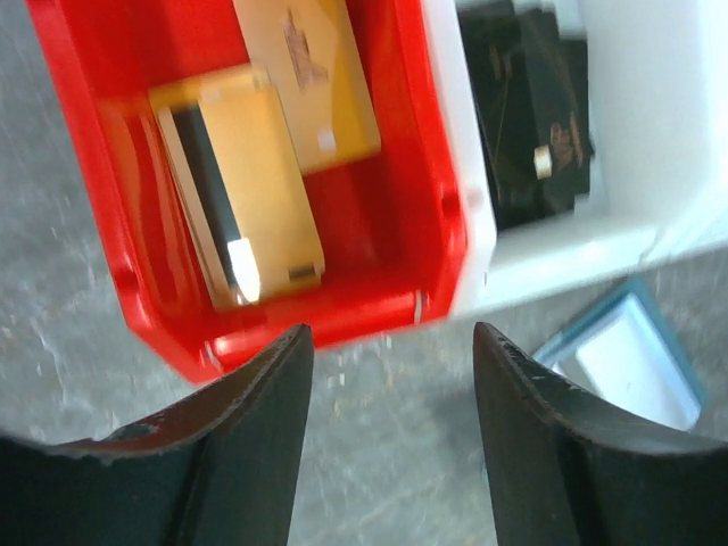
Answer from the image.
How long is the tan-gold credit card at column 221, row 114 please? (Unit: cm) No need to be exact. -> roughly 10 cm
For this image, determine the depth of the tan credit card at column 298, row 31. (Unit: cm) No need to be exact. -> roughly 21 cm
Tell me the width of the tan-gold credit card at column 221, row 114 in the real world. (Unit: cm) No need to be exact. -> roughly 5 cm
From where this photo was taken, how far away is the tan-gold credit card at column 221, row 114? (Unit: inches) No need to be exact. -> roughly 9 in
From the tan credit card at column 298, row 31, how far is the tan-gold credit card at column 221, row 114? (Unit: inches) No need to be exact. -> roughly 2 in
